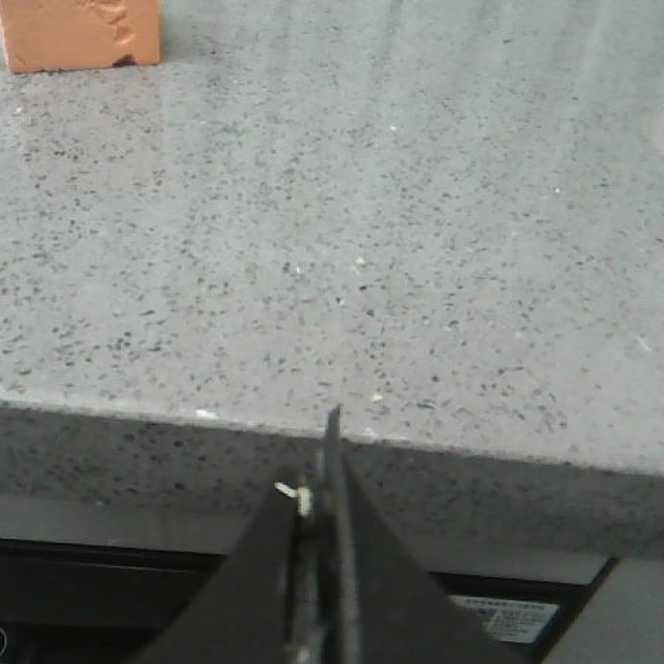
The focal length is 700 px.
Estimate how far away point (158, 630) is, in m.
0.245
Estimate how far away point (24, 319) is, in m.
0.182
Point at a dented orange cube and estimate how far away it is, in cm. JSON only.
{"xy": [44, 34], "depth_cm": 28.2}
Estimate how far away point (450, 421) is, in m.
0.170
